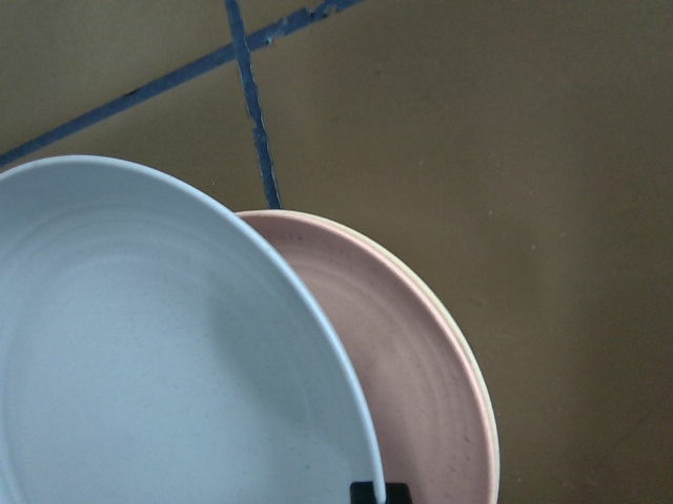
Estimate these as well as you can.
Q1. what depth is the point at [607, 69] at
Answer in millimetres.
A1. Approximately 198 millimetres.

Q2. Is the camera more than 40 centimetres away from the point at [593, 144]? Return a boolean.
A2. False

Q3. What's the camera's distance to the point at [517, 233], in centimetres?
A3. That's 22.2 centimetres.

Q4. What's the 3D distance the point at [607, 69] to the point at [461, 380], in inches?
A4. Close to 5.7 inches.

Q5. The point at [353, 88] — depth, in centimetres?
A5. Roughly 25.0 centimetres.

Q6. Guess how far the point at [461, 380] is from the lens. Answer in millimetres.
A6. Around 219 millimetres.

